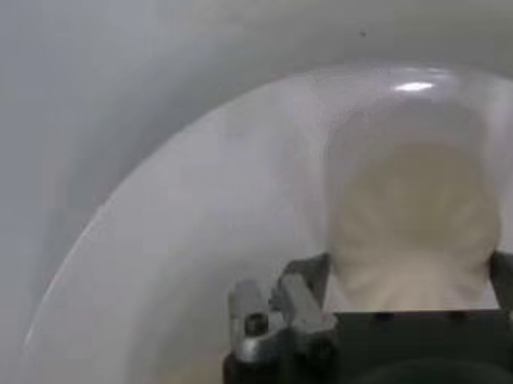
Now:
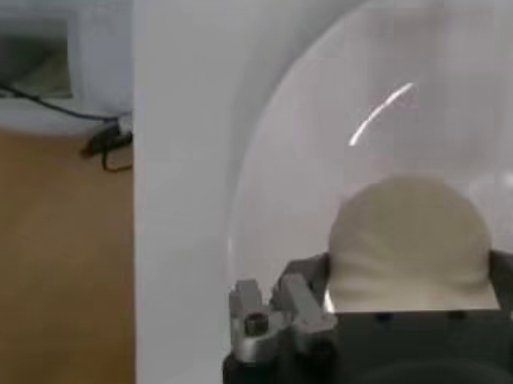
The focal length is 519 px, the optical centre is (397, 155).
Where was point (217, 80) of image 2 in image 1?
[24, 200]
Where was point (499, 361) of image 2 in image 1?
on the gripper
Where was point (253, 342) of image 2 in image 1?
on the gripper
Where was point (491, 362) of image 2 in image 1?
on the gripper
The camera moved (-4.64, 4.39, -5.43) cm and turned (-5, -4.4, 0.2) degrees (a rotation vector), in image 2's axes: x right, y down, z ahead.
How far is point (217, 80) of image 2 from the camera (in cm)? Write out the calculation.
In image 1: (24, 200)
Lens distortion: too large to triangulate
Estimated depth ≈ 30.2 cm
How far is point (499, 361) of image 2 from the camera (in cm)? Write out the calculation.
In image 1: it moves with the camera, so can't triangulate
Estimated depth ≈ 14.5 cm
